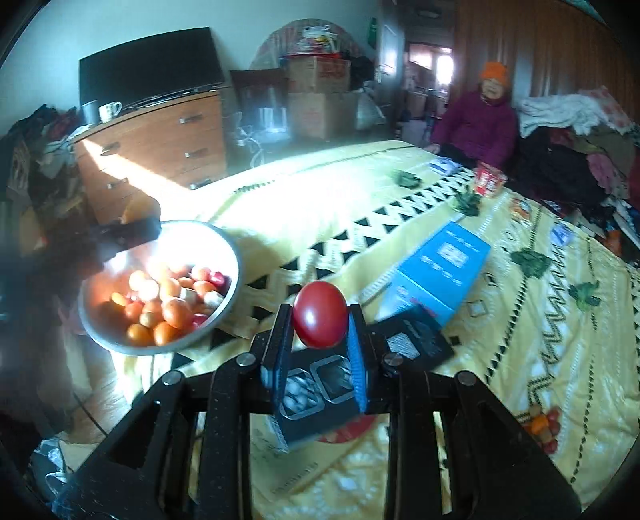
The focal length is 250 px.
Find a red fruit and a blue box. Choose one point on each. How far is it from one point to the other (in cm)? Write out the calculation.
Red fruit: at (320, 313), depth ≈ 10.6 cm
Blue box: at (440, 268), depth ≈ 25.7 cm
Gap in the image plane ≈ 14.1 cm
Depth gap = 25.7 − 10.6 = 15.1 cm
Total distance = √(gap in the image plane² + depth gap²) = √(14.1² + 15.1²) = 20.7 cm
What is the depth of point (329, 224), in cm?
54.6
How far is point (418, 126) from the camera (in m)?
3.73
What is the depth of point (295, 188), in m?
0.67
